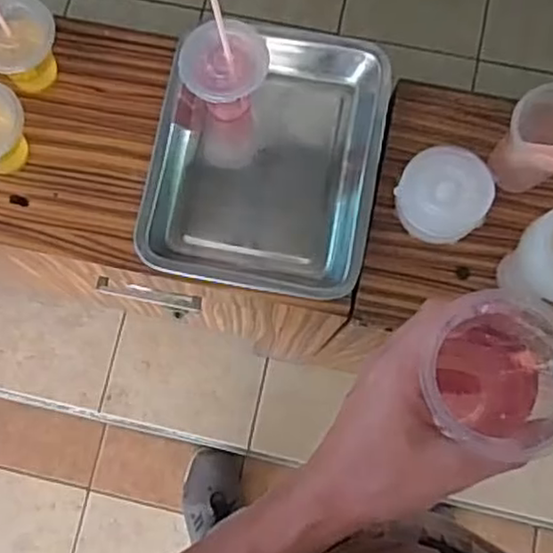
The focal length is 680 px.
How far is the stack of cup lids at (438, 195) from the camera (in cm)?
73.3
